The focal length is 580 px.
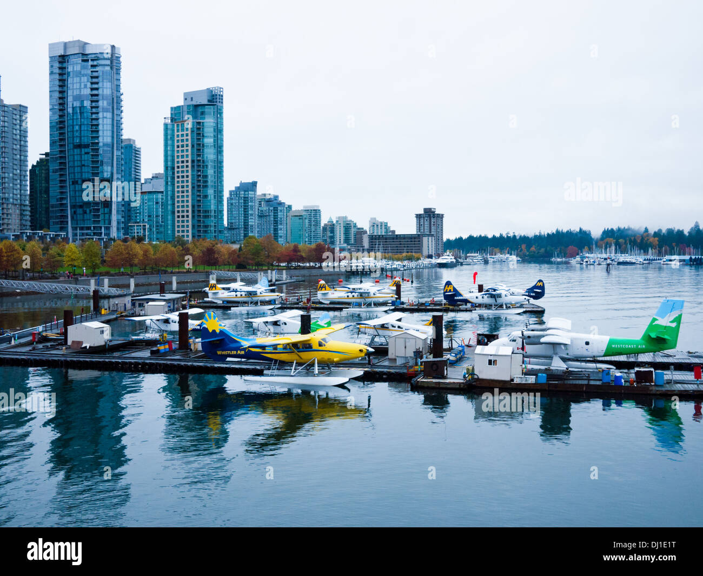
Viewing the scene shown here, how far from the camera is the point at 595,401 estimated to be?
33656 millimetres

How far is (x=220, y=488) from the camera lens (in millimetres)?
22516

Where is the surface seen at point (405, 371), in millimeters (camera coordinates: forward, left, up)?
(39156, -3685, -5683)

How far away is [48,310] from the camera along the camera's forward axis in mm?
79500

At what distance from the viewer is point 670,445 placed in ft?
86.4

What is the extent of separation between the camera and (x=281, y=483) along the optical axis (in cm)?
2289

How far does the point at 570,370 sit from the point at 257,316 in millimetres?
46952

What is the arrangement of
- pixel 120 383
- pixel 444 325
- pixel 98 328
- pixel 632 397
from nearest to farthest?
pixel 632 397, pixel 120 383, pixel 98 328, pixel 444 325

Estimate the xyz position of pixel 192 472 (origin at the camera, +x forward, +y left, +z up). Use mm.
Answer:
(24047, 6609, -7679)

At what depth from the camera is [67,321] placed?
50.9 meters

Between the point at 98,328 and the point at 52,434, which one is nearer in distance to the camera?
the point at 52,434

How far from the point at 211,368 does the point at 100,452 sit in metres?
16.1

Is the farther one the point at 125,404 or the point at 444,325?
the point at 444,325

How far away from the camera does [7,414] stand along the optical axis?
32625 millimetres

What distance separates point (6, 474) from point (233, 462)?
9201 millimetres

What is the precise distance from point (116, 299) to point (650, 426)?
69842 mm

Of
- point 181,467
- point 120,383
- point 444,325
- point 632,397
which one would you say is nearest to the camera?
point 181,467

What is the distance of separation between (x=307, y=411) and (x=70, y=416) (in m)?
13.1

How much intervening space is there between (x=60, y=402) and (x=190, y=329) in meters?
29.5

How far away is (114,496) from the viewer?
71.1 ft

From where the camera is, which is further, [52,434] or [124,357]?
[124,357]

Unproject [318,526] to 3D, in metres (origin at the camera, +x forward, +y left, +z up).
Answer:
(19.62, 1.13, -8.10)

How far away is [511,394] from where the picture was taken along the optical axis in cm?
3488
